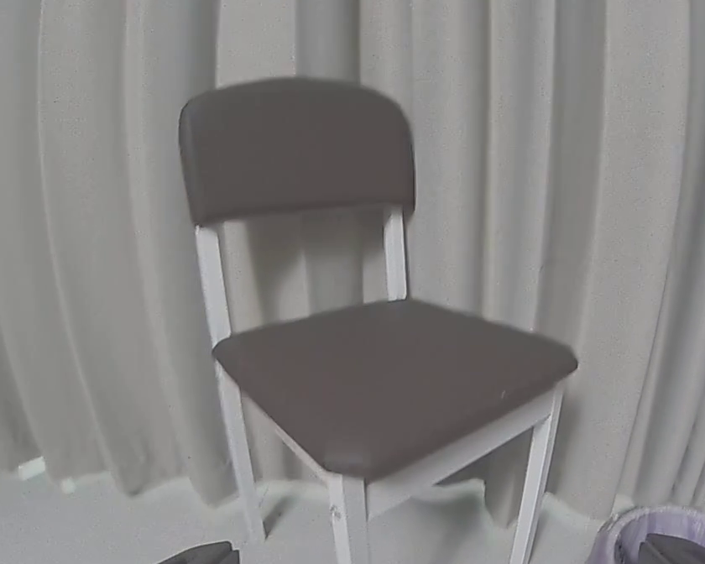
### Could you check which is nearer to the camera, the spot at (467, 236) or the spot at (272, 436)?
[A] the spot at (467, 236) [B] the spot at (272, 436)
[A]

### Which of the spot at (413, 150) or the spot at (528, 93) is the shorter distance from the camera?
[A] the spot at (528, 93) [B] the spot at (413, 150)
[A]

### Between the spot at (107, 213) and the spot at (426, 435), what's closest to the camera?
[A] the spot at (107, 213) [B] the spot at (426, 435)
[B]

